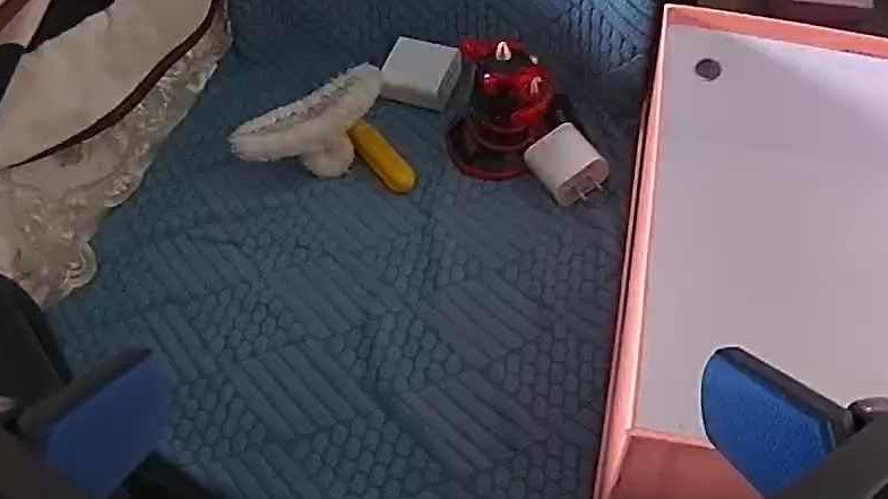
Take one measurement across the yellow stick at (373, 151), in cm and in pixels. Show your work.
Actual size ≈ 6.3 cm
Opposite edges: (349, 127), (412, 189)
Size in the image = √((412 − 349)² + (189 − 127)²) = 88 px
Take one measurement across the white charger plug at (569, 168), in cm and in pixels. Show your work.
Actual size ≈ 5.0 cm
Opposite edges: (542, 137), (590, 192)
Size in the image = √((590 − 542)² + (192 − 137)²) = 73 px
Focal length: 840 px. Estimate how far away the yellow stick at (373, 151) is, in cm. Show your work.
Distance from the camera = focal length × actual size ÷ size in the image = 840 × 6.3 ÷ 88 = 60.1 cm
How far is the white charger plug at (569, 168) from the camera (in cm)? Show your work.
Distance from the camera = focal length × actual size ÷ size in the image = 840 × 5.0 ÷ 73 = 57.5 cm
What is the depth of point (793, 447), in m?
0.098
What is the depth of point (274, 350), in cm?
49.2
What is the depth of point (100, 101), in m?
0.562
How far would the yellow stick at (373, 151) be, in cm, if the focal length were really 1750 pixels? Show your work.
Distance from the camera = focal length × actual size ÷ size in the image = 1750 × 6.3 ÷ 88 = 125.3 cm
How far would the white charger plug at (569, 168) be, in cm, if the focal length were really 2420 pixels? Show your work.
Distance from the camera = focal length × actual size ÷ size in the image = 2420 × 5.0 ÷ 73 = 165.8 cm
